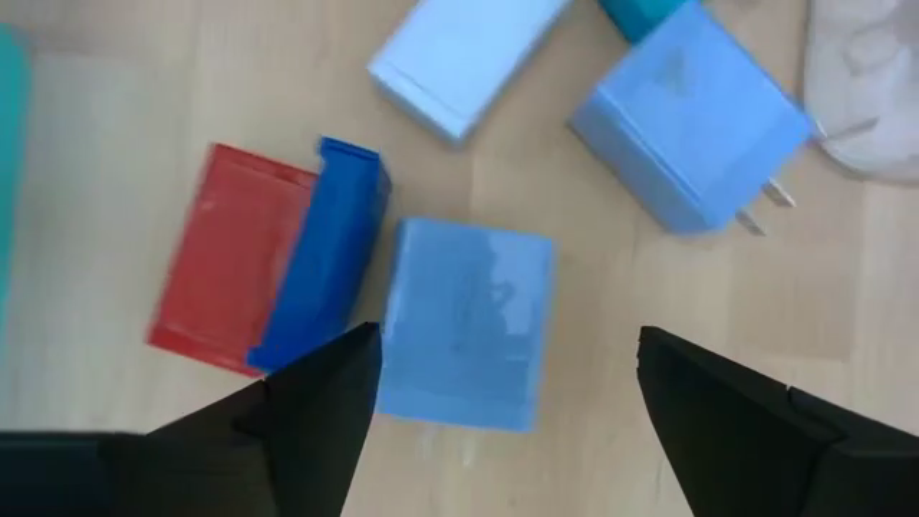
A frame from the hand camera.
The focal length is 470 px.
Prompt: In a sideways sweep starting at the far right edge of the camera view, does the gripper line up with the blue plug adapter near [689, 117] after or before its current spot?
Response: before

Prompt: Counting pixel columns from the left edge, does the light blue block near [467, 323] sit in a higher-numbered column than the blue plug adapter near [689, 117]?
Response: no

